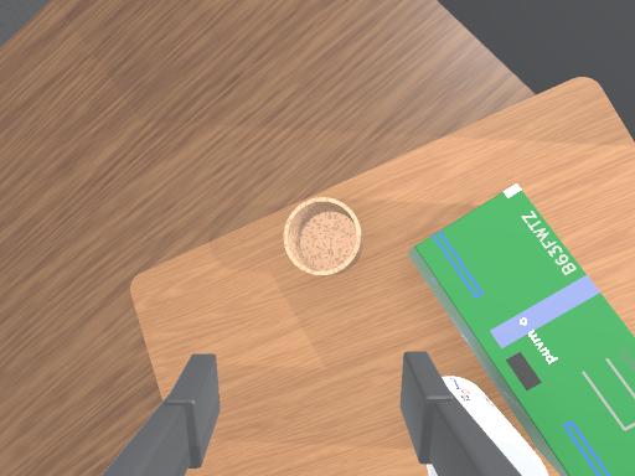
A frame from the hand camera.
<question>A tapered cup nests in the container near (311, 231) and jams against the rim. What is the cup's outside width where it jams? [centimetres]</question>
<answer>Around 6.1 cm</answer>
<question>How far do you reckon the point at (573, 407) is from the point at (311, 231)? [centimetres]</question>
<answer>Around 24.6 cm</answer>
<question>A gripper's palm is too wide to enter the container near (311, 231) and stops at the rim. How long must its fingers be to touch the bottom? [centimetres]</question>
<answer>Around 4.8 cm</answer>
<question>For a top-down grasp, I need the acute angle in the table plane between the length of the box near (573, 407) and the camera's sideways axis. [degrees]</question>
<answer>Around 59°</answer>
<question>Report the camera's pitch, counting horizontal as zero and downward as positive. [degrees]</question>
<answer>Around 78°</answer>
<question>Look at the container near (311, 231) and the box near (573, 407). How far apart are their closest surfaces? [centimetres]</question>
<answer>Around 4.2 cm</answer>
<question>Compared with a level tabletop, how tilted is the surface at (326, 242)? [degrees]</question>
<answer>Around 0°</answer>
